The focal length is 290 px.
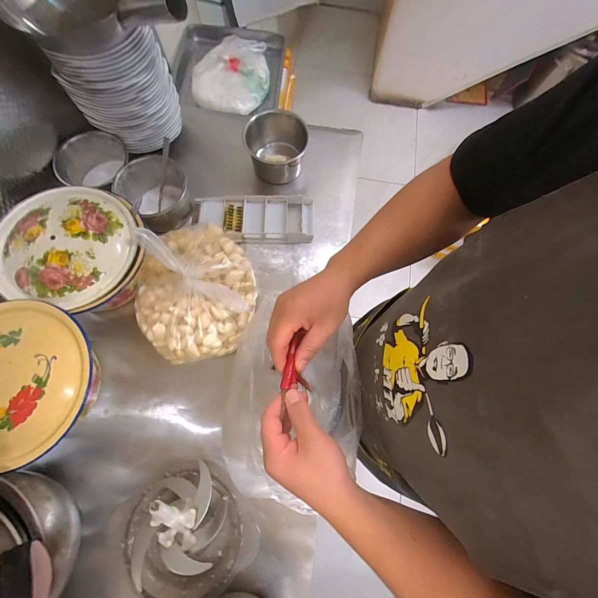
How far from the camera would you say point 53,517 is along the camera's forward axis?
15.58 inches

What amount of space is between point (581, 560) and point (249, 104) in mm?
1050

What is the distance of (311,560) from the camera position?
17.91 inches

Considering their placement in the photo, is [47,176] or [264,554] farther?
[47,176]

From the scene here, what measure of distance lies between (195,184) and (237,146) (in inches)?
6.04

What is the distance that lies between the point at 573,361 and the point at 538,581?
0.137m

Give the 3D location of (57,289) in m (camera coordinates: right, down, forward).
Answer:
(-0.369, -0.015, 0.445)

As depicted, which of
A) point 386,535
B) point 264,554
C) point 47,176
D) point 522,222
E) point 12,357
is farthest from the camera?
point 47,176

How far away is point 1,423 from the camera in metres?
0.384

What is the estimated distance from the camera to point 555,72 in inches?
63.62

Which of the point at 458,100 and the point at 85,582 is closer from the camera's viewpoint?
the point at 85,582

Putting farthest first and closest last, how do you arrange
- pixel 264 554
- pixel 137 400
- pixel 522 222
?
1. pixel 137 400
2. pixel 264 554
3. pixel 522 222

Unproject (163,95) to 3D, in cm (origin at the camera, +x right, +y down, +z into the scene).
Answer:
(-26.0, -39.2, 56.0)

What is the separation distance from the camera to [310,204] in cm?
62.3

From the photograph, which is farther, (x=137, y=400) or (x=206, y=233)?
(x=137, y=400)

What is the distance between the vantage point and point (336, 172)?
2.181 ft

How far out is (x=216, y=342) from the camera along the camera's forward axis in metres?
0.492

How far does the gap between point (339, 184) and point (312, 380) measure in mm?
430

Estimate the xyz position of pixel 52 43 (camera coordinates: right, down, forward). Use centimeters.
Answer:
(-35.7, -36.9, 42.1)

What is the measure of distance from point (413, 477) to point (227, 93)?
1.009 meters

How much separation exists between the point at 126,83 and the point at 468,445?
678mm

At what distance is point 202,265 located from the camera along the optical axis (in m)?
0.516

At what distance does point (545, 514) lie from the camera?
170 millimetres
